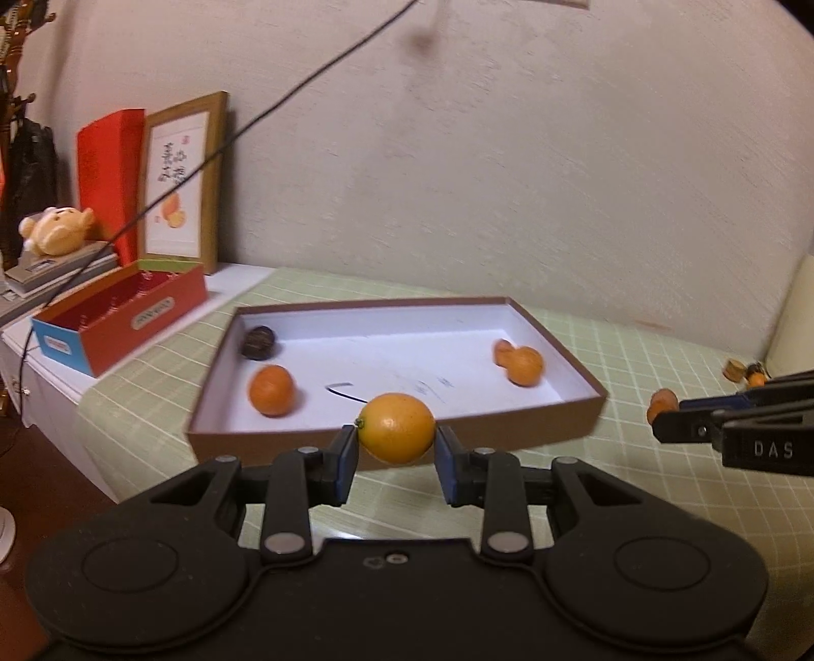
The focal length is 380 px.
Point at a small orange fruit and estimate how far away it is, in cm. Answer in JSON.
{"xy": [272, 391], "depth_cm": 29.2}
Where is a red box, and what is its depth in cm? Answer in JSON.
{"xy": [86, 336], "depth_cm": 31.0}
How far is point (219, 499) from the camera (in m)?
0.072
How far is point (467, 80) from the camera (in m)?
0.443
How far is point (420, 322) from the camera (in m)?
0.444
